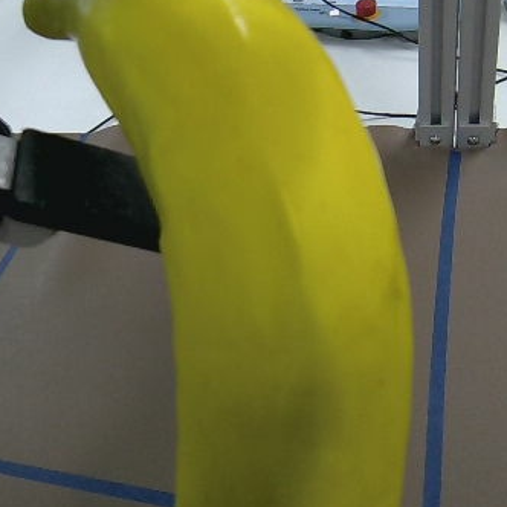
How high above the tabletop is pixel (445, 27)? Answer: 12.2 cm
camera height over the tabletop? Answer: 42.7 cm
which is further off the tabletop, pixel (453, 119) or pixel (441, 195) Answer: Pixel (453, 119)
